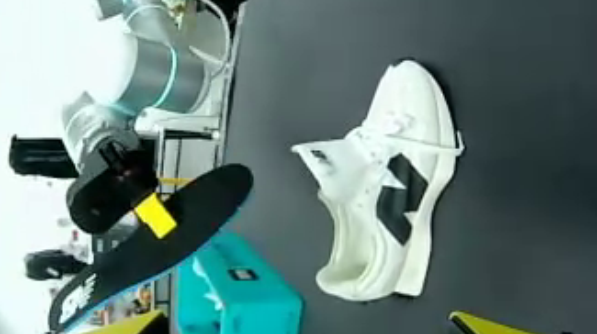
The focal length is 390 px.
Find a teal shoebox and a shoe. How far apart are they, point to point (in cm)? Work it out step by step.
Teal shoebox: at (237, 314), depth ~ 63.2 cm
Shoe: at (381, 177), depth ~ 41.2 cm
Gap across the image ~ 31.4 cm
Depth gap = 63.2 - 41.2 = 22.0 cm
Straight-line distance = sqrt(gap across the image**2 + depth gap**2) = sqrt(31.4**2 + 22.0**2) = 38.3 cm
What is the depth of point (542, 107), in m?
0.323
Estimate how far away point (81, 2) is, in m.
2.689
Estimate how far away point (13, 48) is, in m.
2.484
